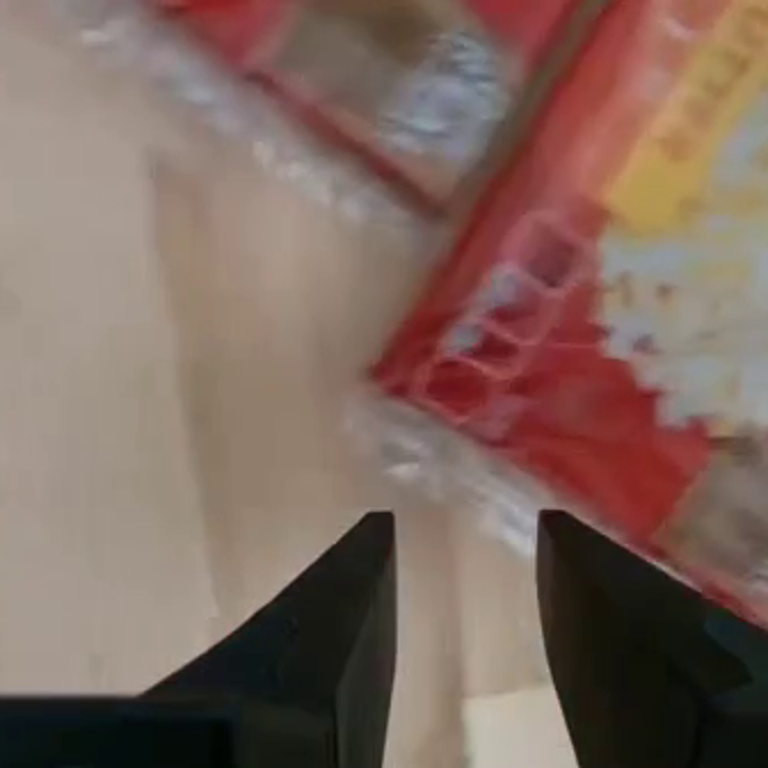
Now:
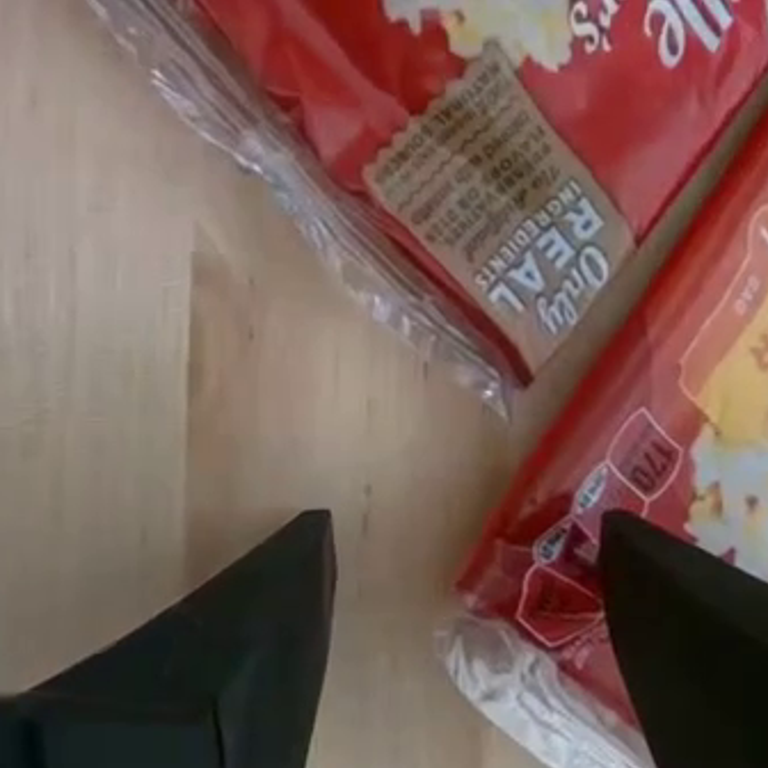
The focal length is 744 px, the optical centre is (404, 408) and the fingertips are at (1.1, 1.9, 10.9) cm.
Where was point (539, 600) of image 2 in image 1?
[445, 382]
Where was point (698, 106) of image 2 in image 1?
out of view
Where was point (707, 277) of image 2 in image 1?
[608, 80]
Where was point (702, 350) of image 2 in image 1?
[605, 151]
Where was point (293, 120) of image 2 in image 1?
[199, 37]
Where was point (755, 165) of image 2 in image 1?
out of view
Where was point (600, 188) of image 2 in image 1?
[487, 25]
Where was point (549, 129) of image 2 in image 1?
out of view
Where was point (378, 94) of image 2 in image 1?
out of view
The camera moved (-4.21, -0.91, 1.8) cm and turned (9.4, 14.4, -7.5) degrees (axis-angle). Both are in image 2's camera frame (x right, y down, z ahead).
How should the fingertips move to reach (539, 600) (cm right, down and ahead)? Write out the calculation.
Match in image 1: (445, 382)
Lens distortion: small
With the camera's turn undone = (445, 382) rotated by (-9.4, -14.4, 7.5) degrees = (251, 499)
Shift in x = 251 − 539 = -288 px
Pixels from centre = 251 − 404 = -153 px
Depth = (focal length × move right − pixels from centre × move ahead) ÷ shift = (744 × (-4.21) − (-153) × 1.8) ÷ (-288) = (-3132.24 − (-275.4)) ÷ (-288) = -2856.84 ÷ (-288) = 9.9 cm
Right of the camera = (x − centre x) × depth ÷ focal length = (539 − 404) × 9.9 ÷ 744 = 1.8 cm
Down from the camera = (y − centre y) × depth ÷ focal length = (600 − 408) × 9.9 ÷ 744 = 2.6 cm
From the fingertips = (right, down, depth) − fingertips = (1.8, 2.6, 9.9) − (1.1, 1.9, 10.9) = (0.7, 0.7, -1.0) cm
Between the fingers? yes
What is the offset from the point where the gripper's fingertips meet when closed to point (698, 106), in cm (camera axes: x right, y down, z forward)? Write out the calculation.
Match in image 1: out of view, so can't triangulate
Depth by eye ≈ 12.0 cm
Right of the camera = (x − centre x) × depth ÷ focal length = (698 − 404) × 12.0 ÷ 744 = 4.7 cm
Down from the camera = (y − centre y) × depth ÷ focal length = (106 − 408) × 12.0 ÷ 744 = -4.9 cm
From the fingertips = (right, down, depth) − fingertips = (4.7, -4.9, 12.0) − (1.1, 1.9, 10.9) = (3.6, -6.8, 1.1) cm
Between the fingers? no
